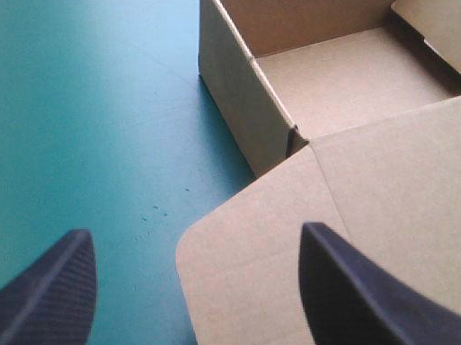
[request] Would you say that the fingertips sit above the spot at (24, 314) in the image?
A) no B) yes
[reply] B
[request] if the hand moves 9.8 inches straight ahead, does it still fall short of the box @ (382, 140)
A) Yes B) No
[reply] B
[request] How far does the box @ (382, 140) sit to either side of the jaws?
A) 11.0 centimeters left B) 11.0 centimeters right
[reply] B
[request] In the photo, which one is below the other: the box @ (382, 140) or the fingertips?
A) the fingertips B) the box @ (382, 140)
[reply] A
